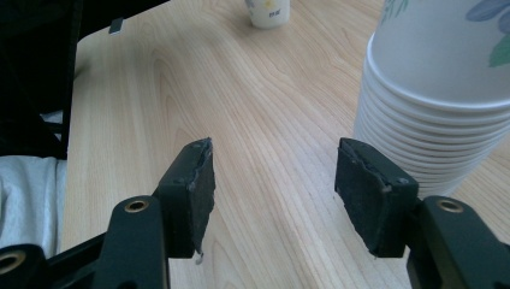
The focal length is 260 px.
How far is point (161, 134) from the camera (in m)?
0.274
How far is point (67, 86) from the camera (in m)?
0.366
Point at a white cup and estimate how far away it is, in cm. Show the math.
Position in the image: (266, 21)
Endpoints: (250, 14), (289, 14)
Size in pixels = 289 − 250 = 39 px
True size ≈ 5.0 cm
Depth = focal length × true size ÷ size in pixels = 260 × 5.0 ÷ 39 = 33.3 cm
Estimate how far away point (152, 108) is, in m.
0.302
